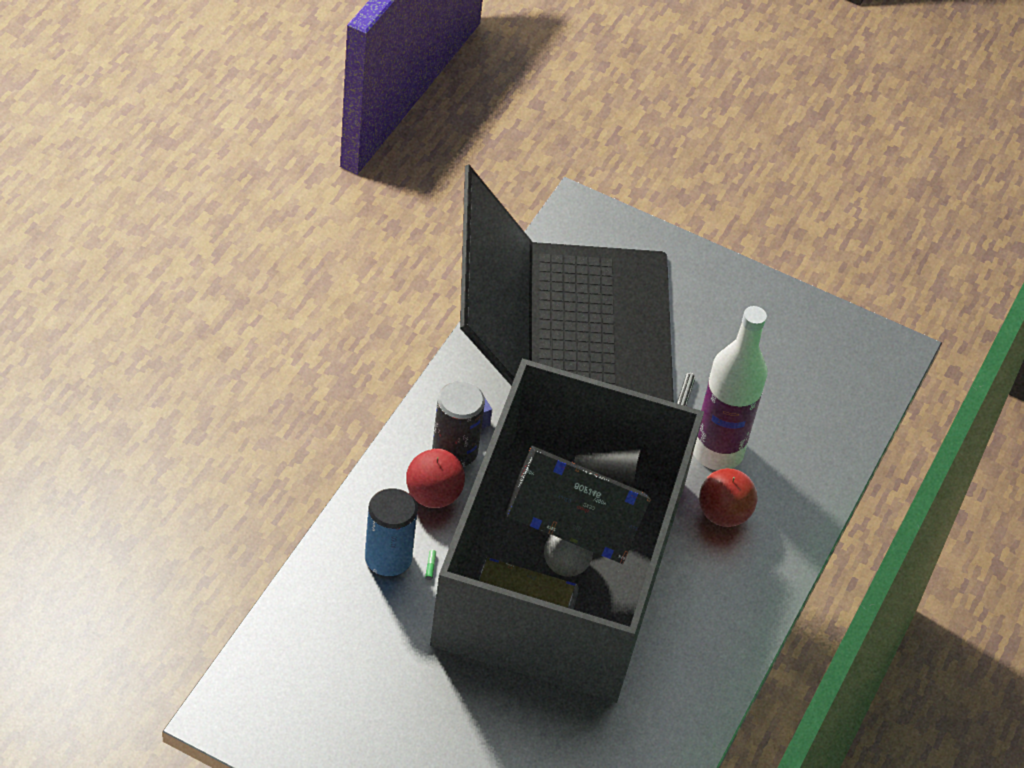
1. Say how far the bottle at (733, 396) is from the laptop at (562, 301). Answer in a sentence.
A string stretched from the bottle at (733, 396) to the laptop at (562, 301) would measure 0.39 m.
2. How far is the spot at (610, 617) from me, looking through this camera? Answer in a sentence.
The spot at (610, 617) lies at roughly 3.08 m from the camera.
3. distance from camera to the spot at (808, 375)? Answer in a sentence.
The depth of the spot at (808, 375) is 3.39 m.
4. Would you say the spot at (228, 377) is behind the spot at (739, 356), depth-wise, from the camera's view?
yep
5. Guess how far the can at (390, 531) is from the lens. Answer in a sentence.
Along the camera's viewing axis, the can at (390, 531) is 3.01 m out.
